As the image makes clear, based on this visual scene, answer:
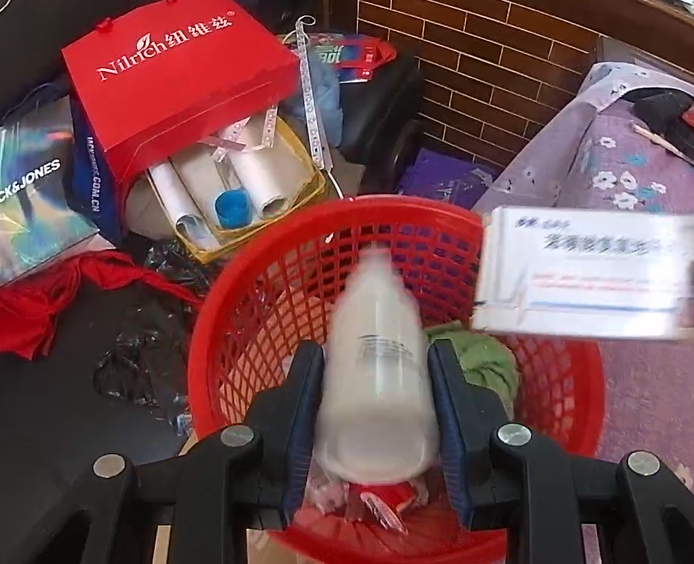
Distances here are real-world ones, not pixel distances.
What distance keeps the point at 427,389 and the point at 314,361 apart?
0.030 m

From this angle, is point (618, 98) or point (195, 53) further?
point (195, 53)

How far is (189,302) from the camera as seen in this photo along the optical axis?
0.624 metres

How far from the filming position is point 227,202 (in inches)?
24.69

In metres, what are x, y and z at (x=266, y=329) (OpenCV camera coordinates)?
(-0.047, 0.028, 0.250)

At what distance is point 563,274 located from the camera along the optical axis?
154mm

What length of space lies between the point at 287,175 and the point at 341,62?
353mm

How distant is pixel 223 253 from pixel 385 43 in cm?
59.2

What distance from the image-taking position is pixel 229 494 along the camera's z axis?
6.8 centimetres

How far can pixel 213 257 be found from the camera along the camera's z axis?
0.622m

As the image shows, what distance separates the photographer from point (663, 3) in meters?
0.531

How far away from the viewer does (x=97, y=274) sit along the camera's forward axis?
0.642 meters

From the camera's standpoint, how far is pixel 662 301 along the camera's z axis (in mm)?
136

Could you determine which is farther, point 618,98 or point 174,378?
point 174,378

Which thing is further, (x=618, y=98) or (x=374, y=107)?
(x=374, y=107)

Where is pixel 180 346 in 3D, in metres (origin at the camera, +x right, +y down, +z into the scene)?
(-0.239, 0.096, 0.585)

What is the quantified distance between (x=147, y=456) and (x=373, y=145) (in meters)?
0.691

